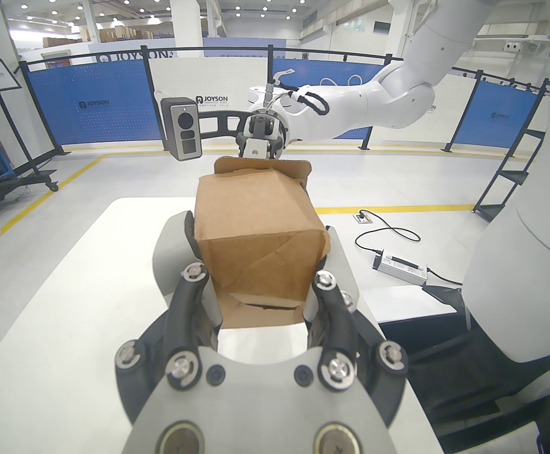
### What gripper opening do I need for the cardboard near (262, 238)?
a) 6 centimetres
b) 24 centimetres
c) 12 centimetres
a)

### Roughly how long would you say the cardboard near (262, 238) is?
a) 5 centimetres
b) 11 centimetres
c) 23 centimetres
b)

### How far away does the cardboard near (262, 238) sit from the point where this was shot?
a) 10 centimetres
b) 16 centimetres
a)

